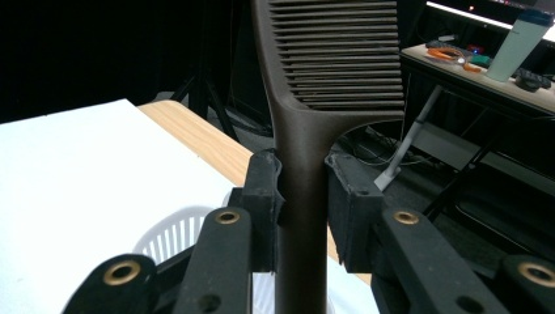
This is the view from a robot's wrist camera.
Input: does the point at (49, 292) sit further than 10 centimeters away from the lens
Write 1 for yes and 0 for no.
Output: 1
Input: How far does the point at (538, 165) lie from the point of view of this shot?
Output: Roughly 71.5 centimeters.
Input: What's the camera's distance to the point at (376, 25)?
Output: Roughly 8.3 centimeters.
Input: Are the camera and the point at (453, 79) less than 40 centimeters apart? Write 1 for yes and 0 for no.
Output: 0
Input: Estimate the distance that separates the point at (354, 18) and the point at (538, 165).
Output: Roughly 90.1 centimeters.
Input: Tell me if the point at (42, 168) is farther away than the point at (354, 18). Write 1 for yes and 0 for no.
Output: 1
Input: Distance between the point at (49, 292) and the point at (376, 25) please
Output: Roughly 30.9 centimeters.
